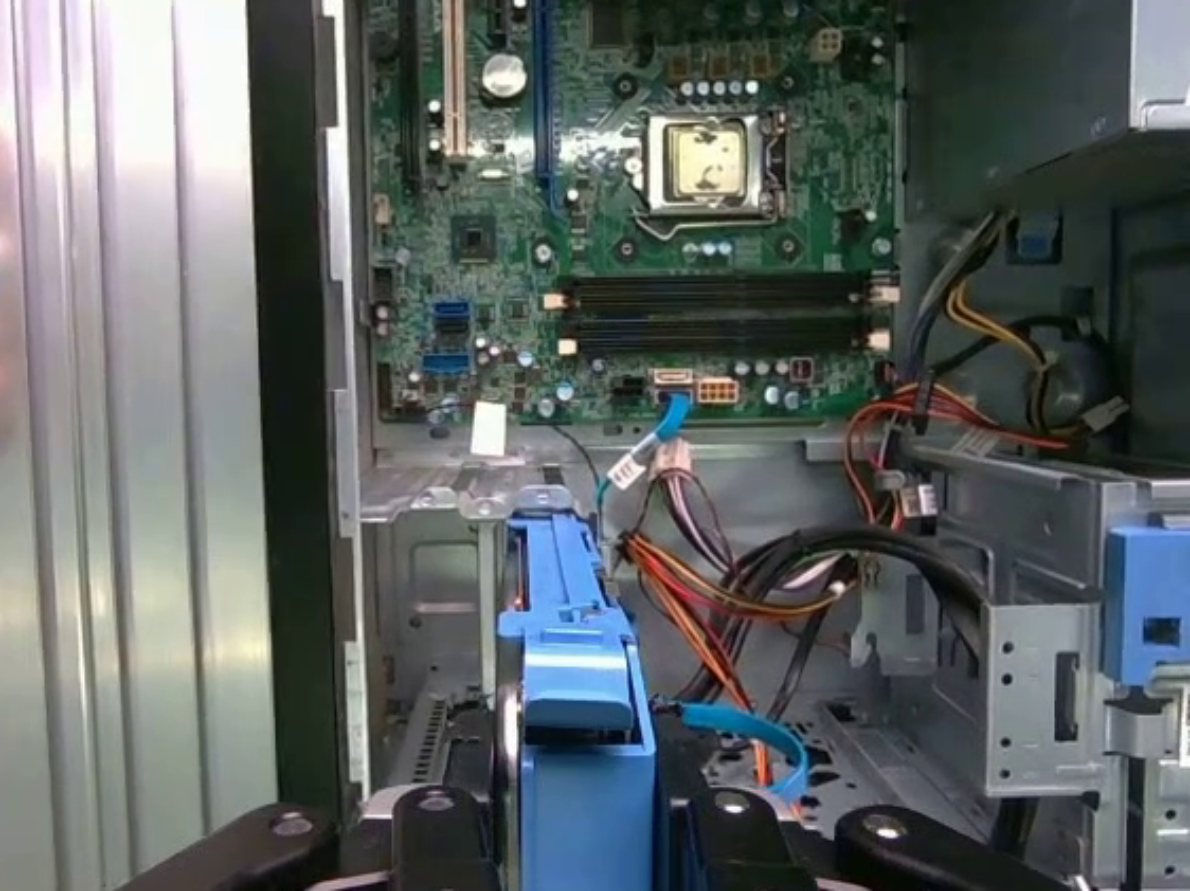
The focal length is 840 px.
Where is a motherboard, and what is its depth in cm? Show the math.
Pixel: (632, 178)
Opposite edges: (369, 164), (894, 164)
Size in pixels = 894 - 369 = 525 px
Real size: about 24.5 cm
Distance = focal length * real size / size in pixels = 840 * 24.5 / 525 = 39.2 cm
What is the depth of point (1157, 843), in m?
0.260
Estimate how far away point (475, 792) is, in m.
0.117
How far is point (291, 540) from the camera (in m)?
0.246
